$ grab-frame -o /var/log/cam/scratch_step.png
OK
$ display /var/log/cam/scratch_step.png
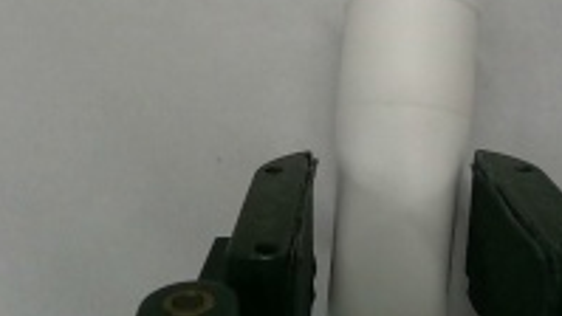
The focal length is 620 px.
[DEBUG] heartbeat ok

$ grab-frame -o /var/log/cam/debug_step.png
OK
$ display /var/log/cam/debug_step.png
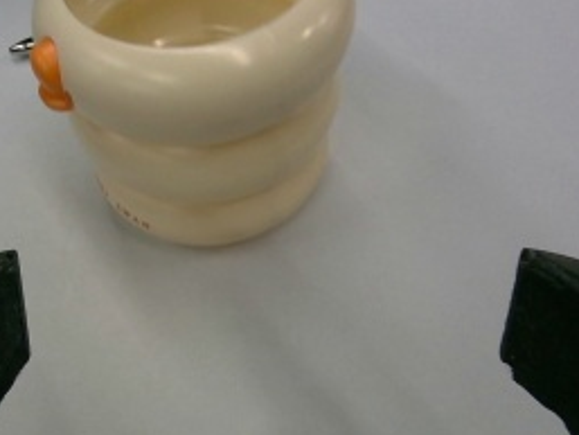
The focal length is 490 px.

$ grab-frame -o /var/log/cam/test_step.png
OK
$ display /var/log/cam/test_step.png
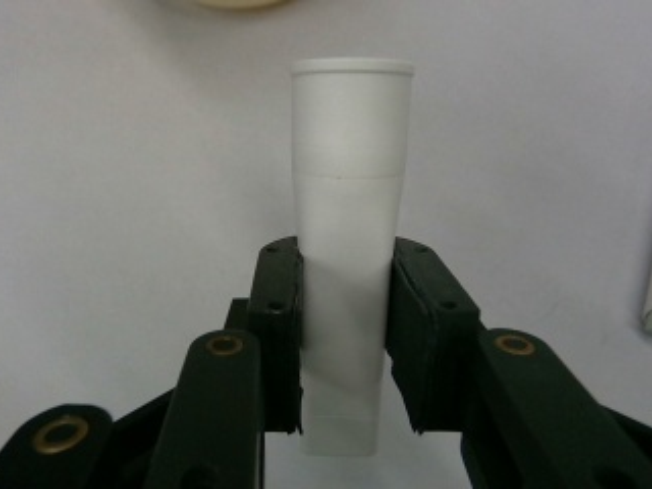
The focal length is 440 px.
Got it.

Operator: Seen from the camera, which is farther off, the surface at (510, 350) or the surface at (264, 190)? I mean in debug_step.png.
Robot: The surface at (264, 190).
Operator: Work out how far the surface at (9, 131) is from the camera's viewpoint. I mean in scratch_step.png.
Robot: 133 mm.
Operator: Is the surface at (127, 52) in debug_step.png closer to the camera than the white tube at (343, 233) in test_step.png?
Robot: No.
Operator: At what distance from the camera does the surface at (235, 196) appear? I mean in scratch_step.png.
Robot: 123 mm.
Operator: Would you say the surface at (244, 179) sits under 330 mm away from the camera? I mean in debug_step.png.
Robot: Yes.
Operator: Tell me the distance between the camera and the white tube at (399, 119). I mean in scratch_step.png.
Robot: 87 mm.
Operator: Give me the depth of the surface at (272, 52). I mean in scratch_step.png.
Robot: 126 mm.
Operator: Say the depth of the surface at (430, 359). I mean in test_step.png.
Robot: 74 mm.
